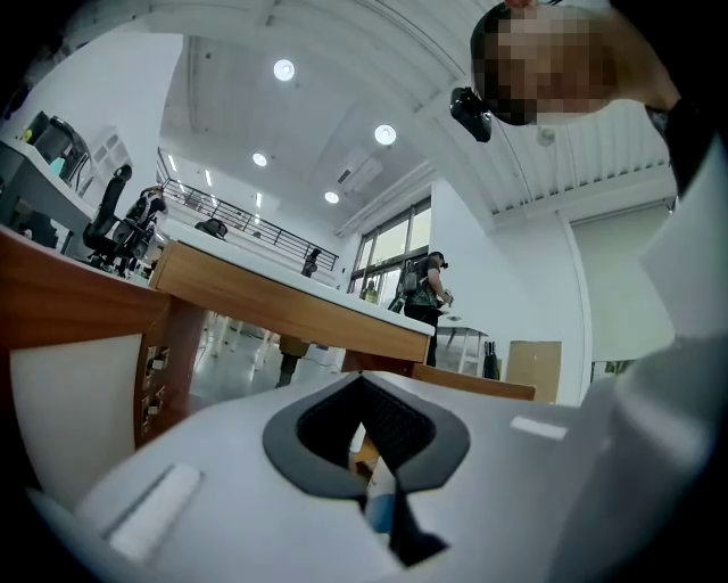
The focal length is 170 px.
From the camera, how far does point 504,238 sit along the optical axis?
202.3 centimetres

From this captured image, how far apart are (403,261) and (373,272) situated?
118.6 cm

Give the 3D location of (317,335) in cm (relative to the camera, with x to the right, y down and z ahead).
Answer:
(-6.6, 7.9, 27.2)

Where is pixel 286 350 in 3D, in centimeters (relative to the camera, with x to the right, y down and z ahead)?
(-17.4, 15.3, 38.4)

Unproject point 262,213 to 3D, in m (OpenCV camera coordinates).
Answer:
(-3.711, -2.859, 5.867)

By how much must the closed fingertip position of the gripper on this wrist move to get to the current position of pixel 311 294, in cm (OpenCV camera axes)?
(-8.5, -4.1, 16.5)

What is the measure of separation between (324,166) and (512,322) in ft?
20.922

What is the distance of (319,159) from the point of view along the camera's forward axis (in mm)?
4816

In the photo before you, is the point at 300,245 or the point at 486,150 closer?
the point at 486,150

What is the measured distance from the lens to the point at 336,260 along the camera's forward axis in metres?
7.266

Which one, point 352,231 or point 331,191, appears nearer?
point 331,191

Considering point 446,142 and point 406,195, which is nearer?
point 446,142

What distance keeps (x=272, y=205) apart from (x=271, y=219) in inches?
22.45

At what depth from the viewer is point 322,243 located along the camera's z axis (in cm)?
704.8

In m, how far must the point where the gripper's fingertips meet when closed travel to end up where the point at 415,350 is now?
0.333

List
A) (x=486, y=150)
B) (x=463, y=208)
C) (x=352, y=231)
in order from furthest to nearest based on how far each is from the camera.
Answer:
(x=352, y=231) > (x=463, y=208) > (x=486, y=150)

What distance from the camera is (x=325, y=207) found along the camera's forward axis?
669.0 centimetres

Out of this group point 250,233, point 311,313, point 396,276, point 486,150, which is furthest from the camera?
point 250,233

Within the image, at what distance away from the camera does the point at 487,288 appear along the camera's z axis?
2.074m

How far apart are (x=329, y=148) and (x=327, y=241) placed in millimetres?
3631

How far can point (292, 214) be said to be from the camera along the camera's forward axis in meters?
6.427

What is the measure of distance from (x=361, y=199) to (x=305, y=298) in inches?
261.31

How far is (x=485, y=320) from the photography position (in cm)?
195.8

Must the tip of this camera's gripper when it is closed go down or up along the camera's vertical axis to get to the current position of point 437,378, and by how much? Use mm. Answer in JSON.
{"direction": "down", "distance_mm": 151}

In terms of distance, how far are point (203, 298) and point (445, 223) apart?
3.752 metres

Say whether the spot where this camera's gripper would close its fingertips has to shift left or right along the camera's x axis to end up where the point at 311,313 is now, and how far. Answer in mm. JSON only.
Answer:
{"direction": "left", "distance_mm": 84}

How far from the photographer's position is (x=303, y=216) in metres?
6.626
